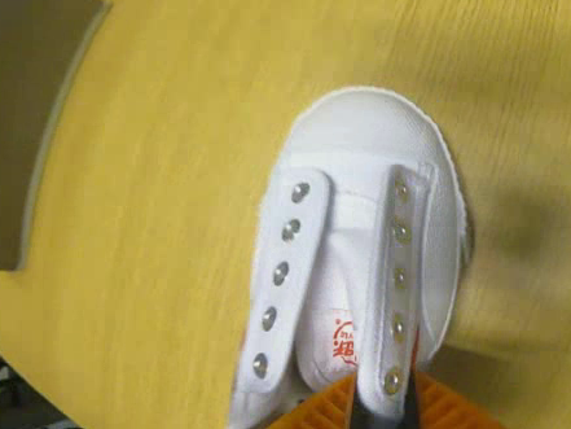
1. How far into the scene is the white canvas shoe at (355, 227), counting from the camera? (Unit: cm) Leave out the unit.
14.9
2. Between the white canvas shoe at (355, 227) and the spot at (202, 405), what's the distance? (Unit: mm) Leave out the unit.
171
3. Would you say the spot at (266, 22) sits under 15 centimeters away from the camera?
no
